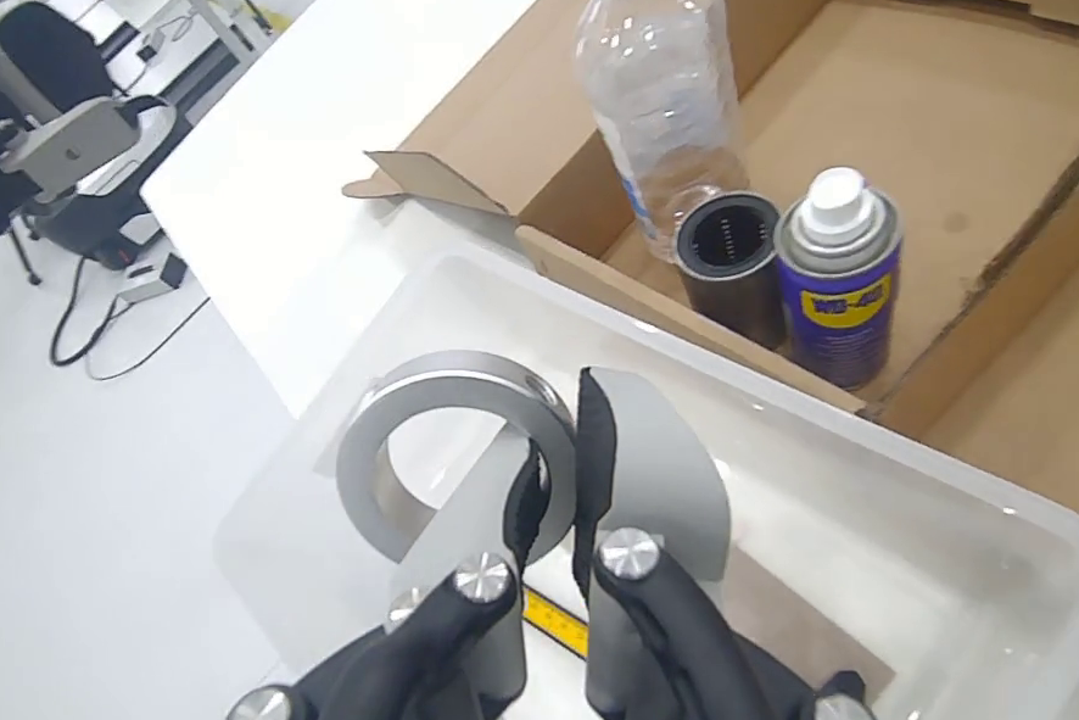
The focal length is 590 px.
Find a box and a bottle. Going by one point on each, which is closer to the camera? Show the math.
Box: at (940, 127), depth: about 31.5 cm
Bottle: at (654, 68), depth: about 23.5 cm
Depths: 23.5 < 31.5
Closer to the camera: bottle
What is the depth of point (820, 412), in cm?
19.2
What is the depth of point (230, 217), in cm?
62.4
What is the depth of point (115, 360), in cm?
218.3
